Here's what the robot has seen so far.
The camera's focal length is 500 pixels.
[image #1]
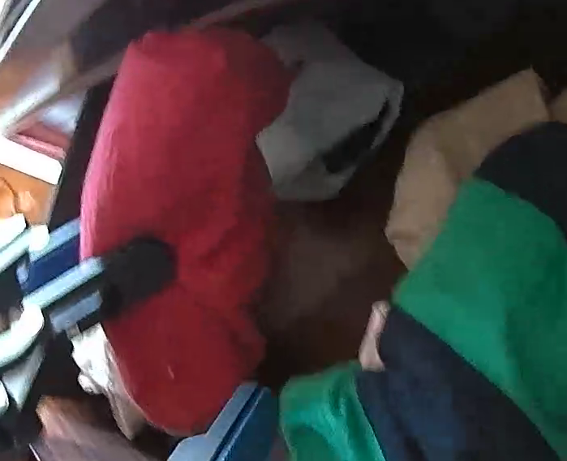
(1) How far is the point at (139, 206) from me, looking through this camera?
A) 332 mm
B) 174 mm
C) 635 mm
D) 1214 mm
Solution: B
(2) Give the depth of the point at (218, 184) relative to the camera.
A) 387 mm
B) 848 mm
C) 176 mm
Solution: C
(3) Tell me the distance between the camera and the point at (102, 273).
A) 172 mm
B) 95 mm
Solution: A
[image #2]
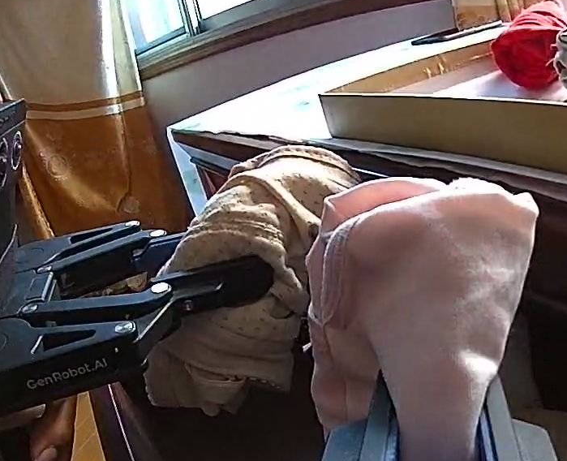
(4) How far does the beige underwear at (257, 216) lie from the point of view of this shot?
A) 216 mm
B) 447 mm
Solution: A
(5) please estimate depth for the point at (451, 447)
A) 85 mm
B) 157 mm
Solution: A
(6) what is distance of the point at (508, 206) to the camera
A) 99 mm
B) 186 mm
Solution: A
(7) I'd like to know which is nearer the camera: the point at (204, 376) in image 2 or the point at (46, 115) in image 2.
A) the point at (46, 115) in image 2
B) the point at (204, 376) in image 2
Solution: B
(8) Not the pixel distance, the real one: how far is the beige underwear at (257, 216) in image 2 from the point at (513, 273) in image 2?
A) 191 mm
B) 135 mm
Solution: B
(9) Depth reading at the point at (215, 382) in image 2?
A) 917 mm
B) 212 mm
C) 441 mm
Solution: B
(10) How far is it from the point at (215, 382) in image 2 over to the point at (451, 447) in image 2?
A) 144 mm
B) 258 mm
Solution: A
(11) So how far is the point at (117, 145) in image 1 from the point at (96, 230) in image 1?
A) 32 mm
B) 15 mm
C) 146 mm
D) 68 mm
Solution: A
